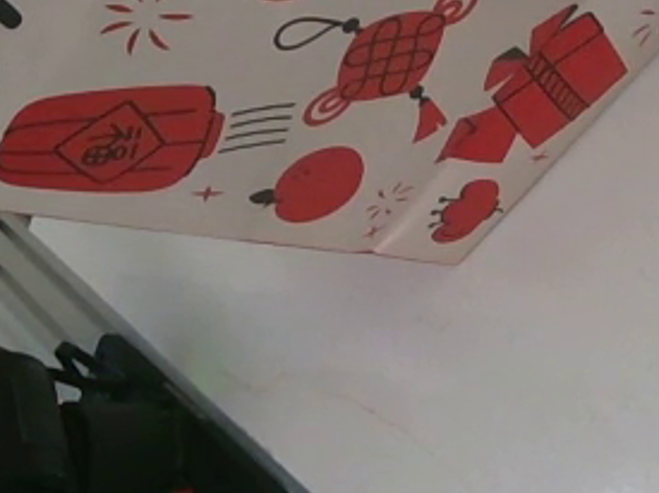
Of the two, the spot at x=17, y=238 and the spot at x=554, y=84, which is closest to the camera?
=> spot at x=554, y=84
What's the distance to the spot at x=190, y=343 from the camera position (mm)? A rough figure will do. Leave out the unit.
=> 562
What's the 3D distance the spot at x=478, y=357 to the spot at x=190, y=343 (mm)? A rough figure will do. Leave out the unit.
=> 217
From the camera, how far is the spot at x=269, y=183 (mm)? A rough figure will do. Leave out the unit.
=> 308
